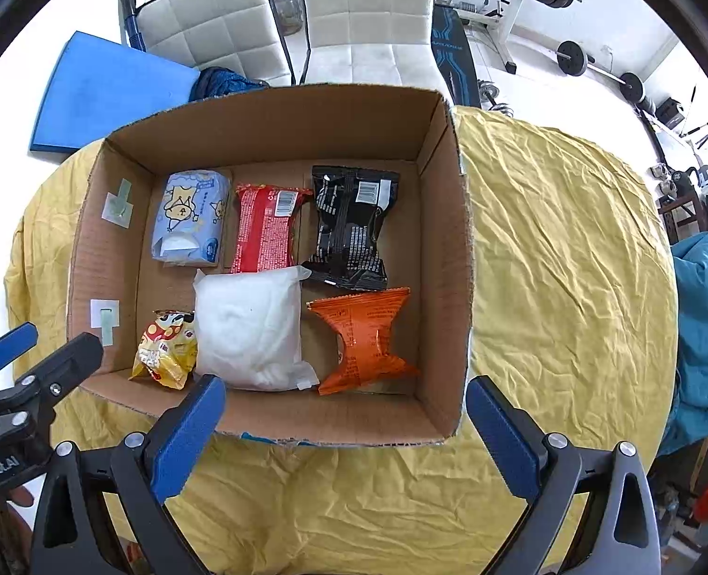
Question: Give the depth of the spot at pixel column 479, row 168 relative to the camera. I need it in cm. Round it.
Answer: The spot at pixel column 479, row 168 sits about 27 cm away.

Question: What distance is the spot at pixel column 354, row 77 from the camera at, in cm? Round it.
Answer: Around 65 cm.

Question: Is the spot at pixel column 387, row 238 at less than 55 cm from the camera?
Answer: yes

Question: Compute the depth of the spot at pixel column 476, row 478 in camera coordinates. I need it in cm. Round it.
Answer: The spot at pixel column 476, row 478 sits about 24 cm away.

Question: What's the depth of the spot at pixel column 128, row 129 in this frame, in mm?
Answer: I'd estimate 185 mm.

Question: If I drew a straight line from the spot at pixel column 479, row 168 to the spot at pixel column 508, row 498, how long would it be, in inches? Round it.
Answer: Straight line: 15 in.

